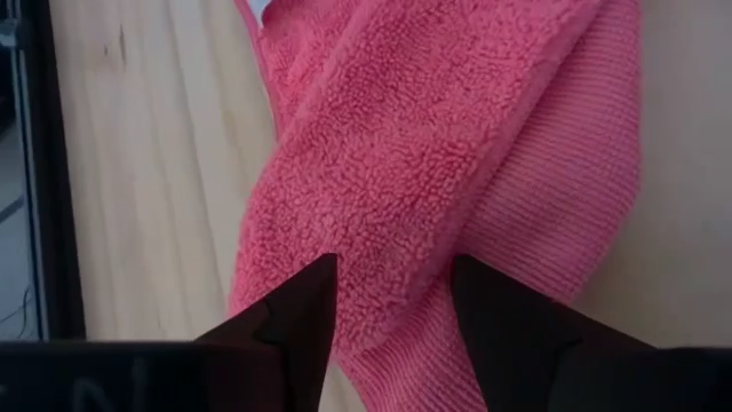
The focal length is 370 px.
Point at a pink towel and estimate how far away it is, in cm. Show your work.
Pixel: (455, 104)
Opposite edges: (248, 205), (630, 205)
Apparent size = 630 - 248 = 382 px
Physical size ≈ 11.6 cm
Distance from the camera = focal length × physical size / apparent size = 370 × 11.6 / 382 = 11.2 cm
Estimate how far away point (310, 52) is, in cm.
15.4
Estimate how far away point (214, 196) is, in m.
0.187
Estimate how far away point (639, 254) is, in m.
0.101
